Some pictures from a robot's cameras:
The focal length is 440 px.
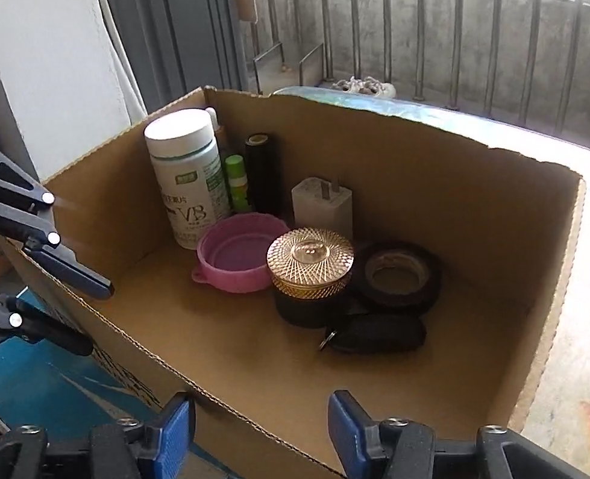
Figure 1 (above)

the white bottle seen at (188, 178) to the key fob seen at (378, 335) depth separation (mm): 69
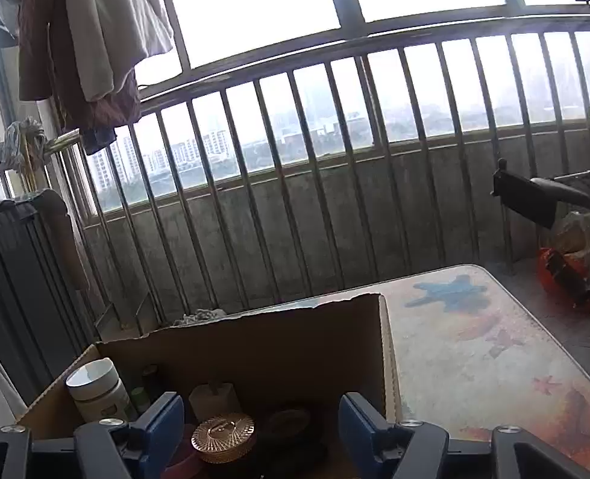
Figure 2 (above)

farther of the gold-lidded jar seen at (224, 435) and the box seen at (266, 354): box
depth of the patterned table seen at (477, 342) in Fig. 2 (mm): 464
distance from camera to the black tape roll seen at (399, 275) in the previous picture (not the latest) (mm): 385
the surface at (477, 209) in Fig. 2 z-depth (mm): 1661
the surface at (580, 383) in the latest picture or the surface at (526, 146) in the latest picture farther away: surface at (526, 146) in the latest picture
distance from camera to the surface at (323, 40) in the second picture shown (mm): 1687
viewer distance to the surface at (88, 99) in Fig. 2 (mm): 1359
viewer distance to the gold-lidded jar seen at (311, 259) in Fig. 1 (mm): 359
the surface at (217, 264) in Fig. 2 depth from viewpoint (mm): 1949
